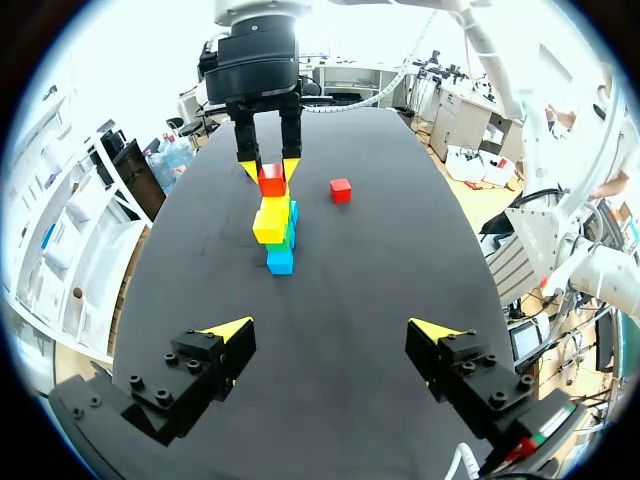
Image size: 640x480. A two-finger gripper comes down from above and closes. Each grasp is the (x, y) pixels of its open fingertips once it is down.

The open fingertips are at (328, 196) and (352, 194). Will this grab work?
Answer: Yes

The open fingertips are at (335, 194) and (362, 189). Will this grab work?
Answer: No

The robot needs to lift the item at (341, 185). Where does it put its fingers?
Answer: [[326, 196], [353, 191]]

